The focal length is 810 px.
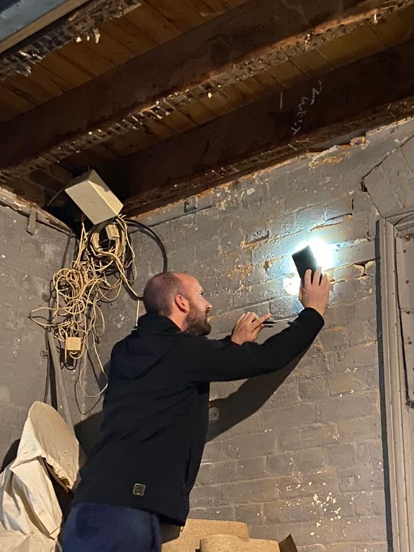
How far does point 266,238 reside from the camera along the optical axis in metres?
3.17

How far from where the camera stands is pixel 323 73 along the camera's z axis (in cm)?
317

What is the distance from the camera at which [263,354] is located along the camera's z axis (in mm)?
2657

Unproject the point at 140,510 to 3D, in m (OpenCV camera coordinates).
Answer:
(-0.19, 0.68, 2.31)

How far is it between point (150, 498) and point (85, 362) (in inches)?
49.4

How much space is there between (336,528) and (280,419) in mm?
454

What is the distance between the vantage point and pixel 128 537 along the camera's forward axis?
2.25 metres

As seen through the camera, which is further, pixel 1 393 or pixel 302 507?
pixel 1 393

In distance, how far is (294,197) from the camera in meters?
3.15

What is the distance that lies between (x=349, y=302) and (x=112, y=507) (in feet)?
3.62

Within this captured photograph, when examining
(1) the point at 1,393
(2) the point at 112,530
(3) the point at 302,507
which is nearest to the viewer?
(2) the point at 112,530

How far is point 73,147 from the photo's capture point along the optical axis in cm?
323

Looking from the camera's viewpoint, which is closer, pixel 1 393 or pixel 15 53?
pixel 15 53

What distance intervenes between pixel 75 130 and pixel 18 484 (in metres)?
1.36

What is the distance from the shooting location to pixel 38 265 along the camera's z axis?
3.55 meters

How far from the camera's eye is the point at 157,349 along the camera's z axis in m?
2.64

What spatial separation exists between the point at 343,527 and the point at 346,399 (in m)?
0.43

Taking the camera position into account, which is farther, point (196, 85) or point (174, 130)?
point (174, 130)

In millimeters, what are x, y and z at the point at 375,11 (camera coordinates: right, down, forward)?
(514, -794, 2589)

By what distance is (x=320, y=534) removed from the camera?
2596mm

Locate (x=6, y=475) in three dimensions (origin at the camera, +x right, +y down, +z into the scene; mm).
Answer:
(-668, 663, 2666)

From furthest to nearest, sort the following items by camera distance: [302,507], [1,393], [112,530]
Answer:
[1,393], [302,507], [112,530]

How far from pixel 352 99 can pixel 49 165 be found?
1245mm
